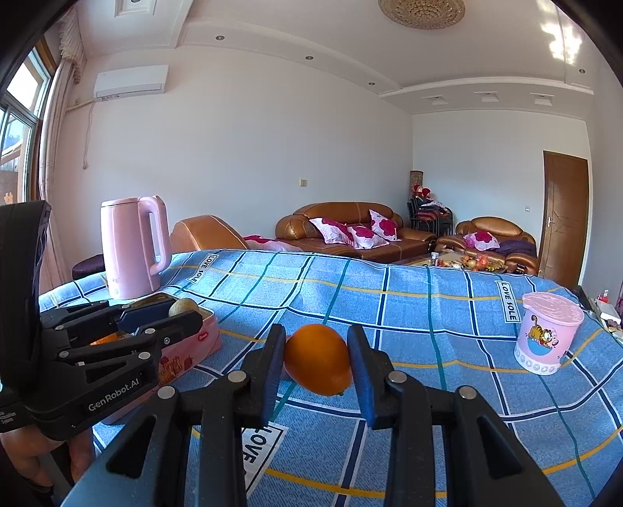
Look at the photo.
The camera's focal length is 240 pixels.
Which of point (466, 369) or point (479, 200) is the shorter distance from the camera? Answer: point (466, 369)
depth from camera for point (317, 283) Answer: 41.4 centimeters
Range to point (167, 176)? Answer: 186.8 centimeters
